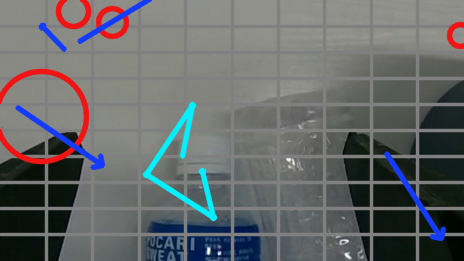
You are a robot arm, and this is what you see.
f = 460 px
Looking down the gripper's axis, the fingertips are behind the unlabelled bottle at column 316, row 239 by 25 millimetres.
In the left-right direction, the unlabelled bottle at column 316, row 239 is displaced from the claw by 57 millimetres right.
